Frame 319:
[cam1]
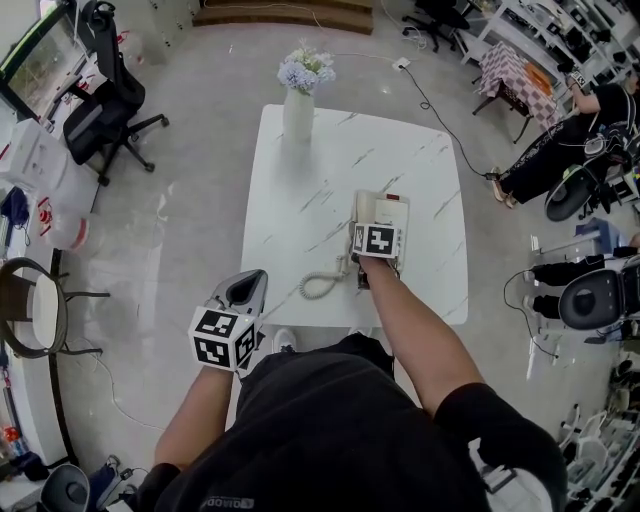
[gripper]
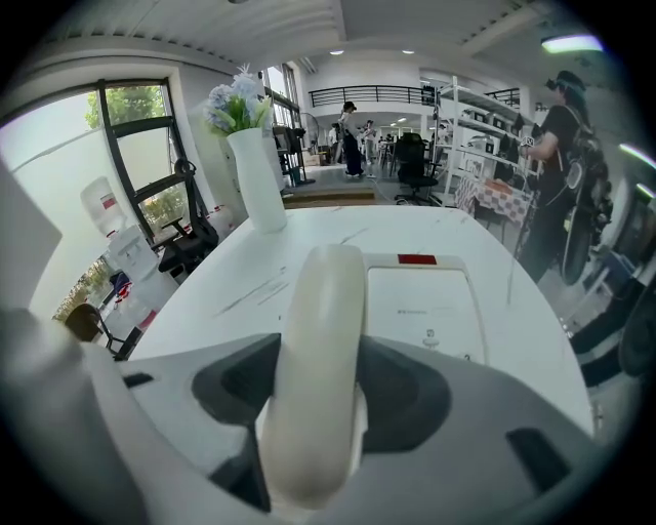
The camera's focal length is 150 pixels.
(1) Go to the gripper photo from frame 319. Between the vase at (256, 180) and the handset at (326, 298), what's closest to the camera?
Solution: handset
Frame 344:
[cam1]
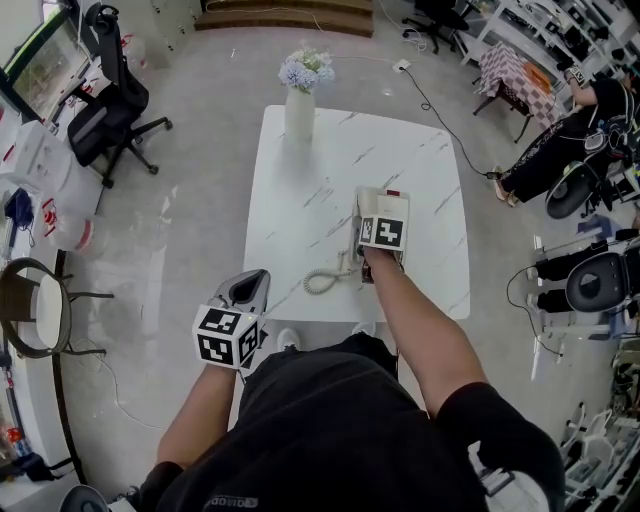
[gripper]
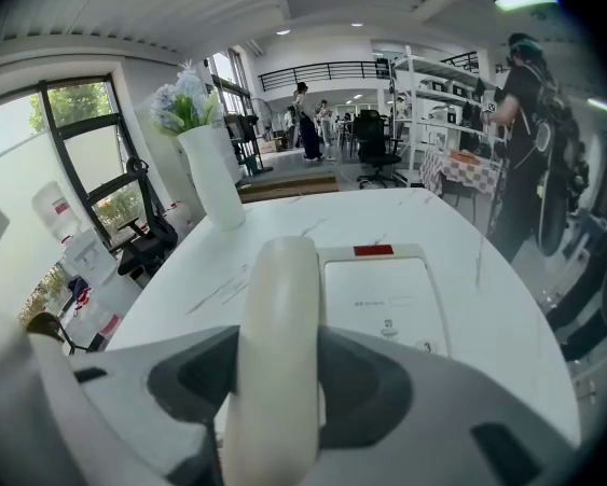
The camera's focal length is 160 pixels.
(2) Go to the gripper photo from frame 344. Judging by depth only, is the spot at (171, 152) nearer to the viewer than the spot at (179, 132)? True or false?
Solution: false
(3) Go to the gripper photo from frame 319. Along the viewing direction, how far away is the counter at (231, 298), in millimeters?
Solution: 224
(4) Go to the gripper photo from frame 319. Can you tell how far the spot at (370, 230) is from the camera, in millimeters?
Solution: 332
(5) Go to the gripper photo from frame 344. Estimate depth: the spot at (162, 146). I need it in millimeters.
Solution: 1361
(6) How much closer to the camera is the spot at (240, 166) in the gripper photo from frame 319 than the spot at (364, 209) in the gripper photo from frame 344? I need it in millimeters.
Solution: 86
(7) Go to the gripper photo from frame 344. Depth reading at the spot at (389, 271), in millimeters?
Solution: 144
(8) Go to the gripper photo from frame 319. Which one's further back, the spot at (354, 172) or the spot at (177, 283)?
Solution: spot at (354, 172)
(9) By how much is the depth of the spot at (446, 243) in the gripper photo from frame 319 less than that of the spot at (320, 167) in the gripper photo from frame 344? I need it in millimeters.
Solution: 2641
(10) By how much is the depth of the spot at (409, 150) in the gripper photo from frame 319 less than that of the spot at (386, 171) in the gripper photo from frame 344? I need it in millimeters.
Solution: 726
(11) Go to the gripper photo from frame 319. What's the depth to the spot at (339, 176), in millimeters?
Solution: 3365
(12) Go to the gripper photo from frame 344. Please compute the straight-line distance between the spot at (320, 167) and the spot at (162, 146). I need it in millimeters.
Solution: 2516
